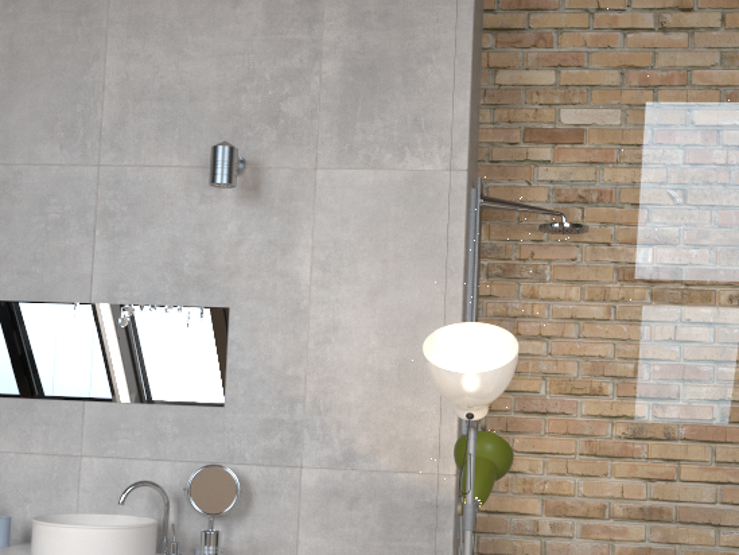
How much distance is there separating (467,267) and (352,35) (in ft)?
4.15

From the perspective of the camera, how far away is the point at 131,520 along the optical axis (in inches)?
176

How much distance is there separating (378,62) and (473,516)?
1.95m

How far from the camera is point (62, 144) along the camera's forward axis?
4740 millimetres

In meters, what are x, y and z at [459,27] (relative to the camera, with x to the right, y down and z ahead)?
(0.29, -0.80, 3.88)

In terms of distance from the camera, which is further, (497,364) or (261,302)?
(261,302)

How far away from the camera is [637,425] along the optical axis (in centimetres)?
364

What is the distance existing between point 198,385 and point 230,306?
0.32m

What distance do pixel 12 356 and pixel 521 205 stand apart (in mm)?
2138

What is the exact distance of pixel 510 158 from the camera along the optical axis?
3.80 metres

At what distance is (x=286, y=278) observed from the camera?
4.53 metres

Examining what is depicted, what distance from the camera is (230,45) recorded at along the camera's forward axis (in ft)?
15.3

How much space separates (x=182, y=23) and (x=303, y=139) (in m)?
0.68

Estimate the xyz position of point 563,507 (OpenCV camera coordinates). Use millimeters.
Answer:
(598, 708, 3646)

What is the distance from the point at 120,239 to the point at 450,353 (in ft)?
5.92

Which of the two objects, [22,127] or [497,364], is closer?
[497,364]

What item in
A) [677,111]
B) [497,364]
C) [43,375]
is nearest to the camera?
[497,364]

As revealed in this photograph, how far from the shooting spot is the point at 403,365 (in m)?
4.42

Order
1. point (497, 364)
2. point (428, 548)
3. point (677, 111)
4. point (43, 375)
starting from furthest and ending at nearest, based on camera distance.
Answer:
point (43, 375) → point (428, 548) → point (677, 111) → point (497, 364)

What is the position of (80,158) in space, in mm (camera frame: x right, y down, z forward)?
(-1133, -465, 4723)

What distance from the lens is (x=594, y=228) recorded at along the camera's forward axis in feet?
12.2

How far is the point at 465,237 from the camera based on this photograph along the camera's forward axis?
379cm

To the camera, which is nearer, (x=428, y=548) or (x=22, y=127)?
(x=428, y=548)
